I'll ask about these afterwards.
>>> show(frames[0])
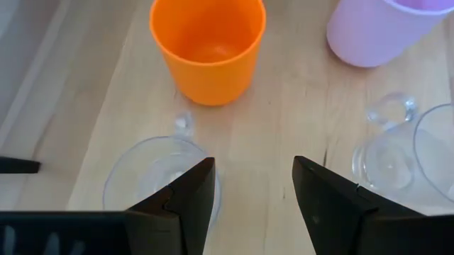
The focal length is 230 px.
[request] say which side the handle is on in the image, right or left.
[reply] right
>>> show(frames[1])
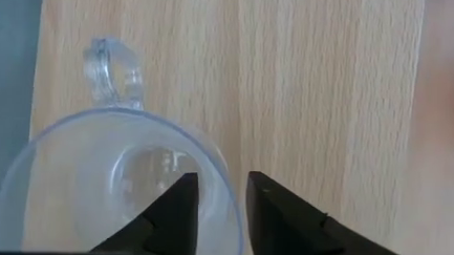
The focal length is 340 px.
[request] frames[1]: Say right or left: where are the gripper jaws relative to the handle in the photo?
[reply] right
